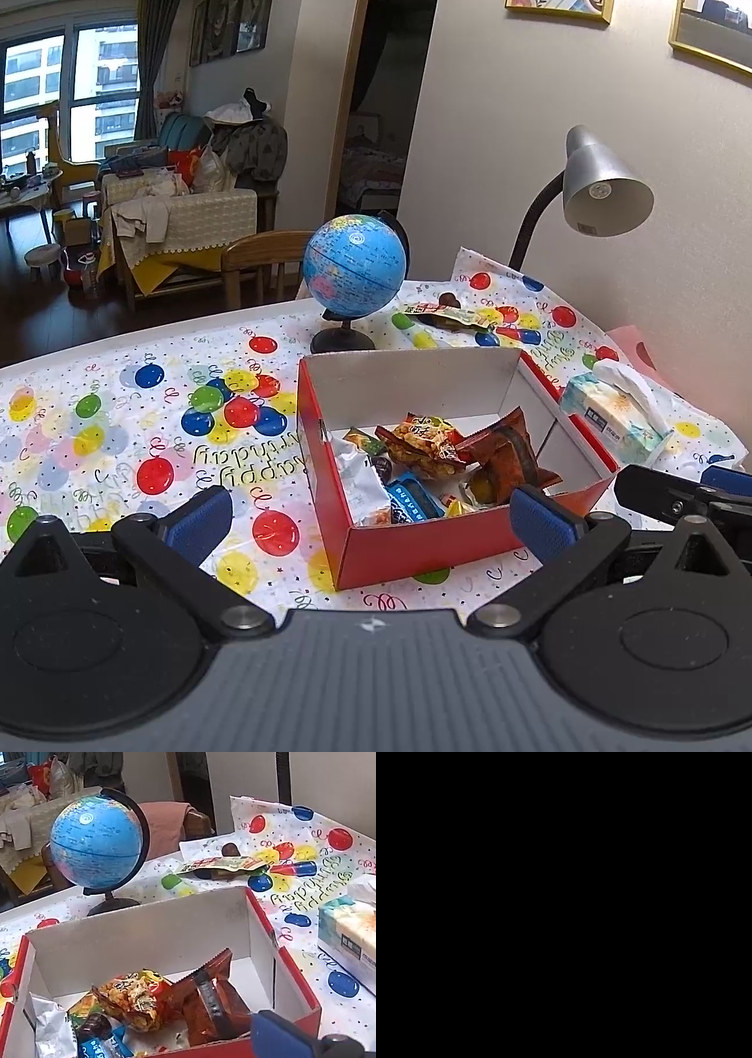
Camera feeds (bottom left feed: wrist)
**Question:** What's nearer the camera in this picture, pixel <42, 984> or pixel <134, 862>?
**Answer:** pixel <42, 984>

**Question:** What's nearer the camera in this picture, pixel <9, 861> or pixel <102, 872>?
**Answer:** pixel <102, 872>

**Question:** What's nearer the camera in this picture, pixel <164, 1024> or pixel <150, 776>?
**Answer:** pixel <164, 1024>

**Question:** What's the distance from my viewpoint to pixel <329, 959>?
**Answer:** 0.500 metres

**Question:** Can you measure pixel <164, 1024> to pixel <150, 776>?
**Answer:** 2.068 metres

